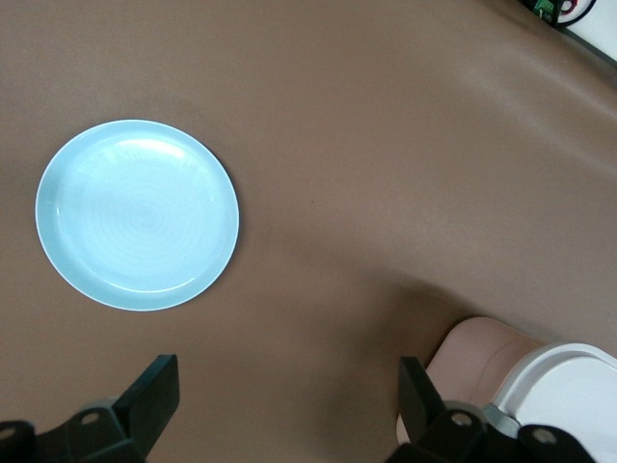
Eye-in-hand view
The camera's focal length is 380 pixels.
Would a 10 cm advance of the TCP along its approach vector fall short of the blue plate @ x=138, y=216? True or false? True.
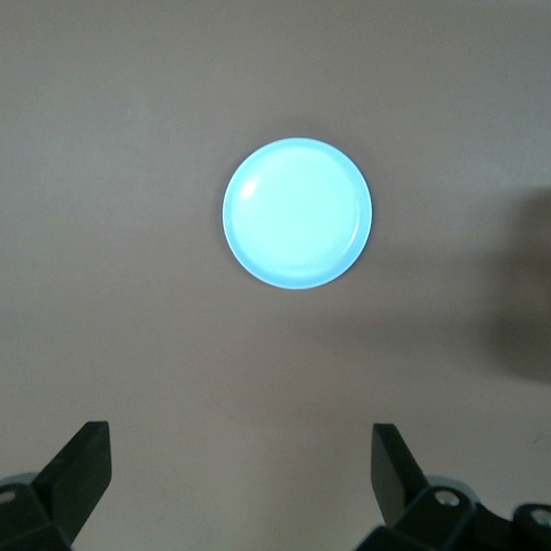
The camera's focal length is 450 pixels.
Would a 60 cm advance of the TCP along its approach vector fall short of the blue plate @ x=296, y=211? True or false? False.
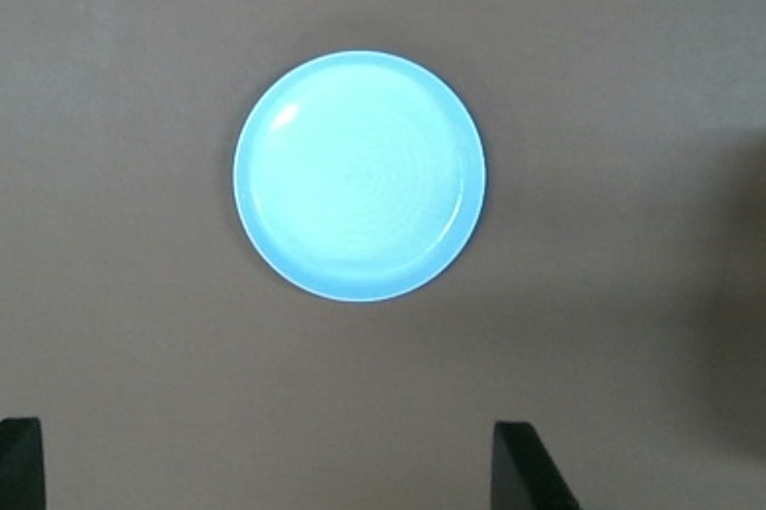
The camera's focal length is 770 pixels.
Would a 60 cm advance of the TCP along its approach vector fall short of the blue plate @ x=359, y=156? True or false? False.
